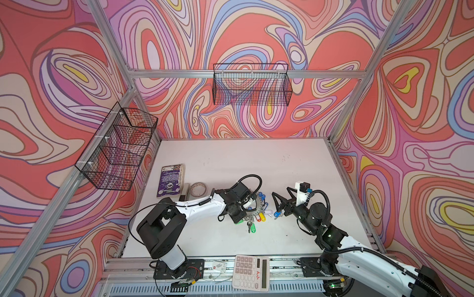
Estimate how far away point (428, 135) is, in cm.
63.8
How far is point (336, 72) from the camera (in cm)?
95.6
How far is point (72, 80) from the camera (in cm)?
61.7
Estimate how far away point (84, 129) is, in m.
0.667
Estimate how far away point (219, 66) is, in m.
0.925
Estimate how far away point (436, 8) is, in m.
0.620
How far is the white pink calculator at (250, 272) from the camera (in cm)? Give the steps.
Edges: (232, 271), (269, 274)
True span ≈ 15.0 cm
Span in the image = √((269 - 232)² + (274 - 271)²) = 37 px
Focal length ≈ 180 px
Distance from the camera = focal length · true span / span in the image = 180 · 15.0 / 37 = 73.0 cm
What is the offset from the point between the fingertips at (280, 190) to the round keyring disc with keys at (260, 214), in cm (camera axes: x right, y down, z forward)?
-7.3, 13.9, 11.6
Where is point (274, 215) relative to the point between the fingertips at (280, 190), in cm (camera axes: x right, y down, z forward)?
-0.6, 14.8, 11.7
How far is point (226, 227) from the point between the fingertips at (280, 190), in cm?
31.5
